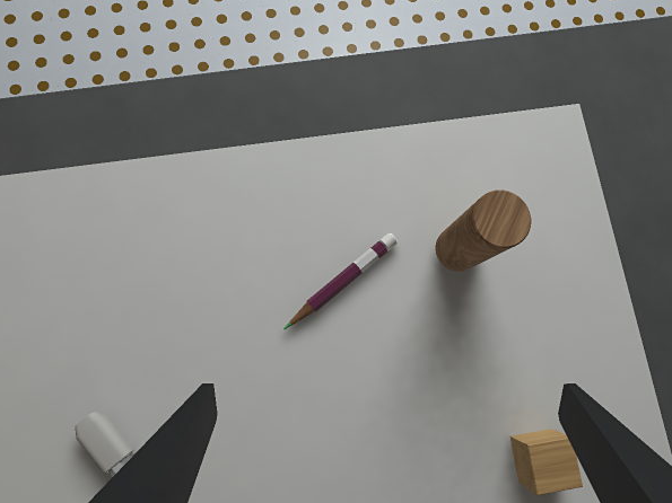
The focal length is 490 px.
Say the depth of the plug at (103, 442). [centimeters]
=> ~28 centimeters
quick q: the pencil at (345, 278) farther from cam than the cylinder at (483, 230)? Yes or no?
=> Yes
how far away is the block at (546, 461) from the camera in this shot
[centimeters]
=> ~27 centimeters
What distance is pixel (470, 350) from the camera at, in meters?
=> ~0.30 meters
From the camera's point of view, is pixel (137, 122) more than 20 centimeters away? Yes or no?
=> Yes
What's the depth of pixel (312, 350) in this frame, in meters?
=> ~0.30 meters
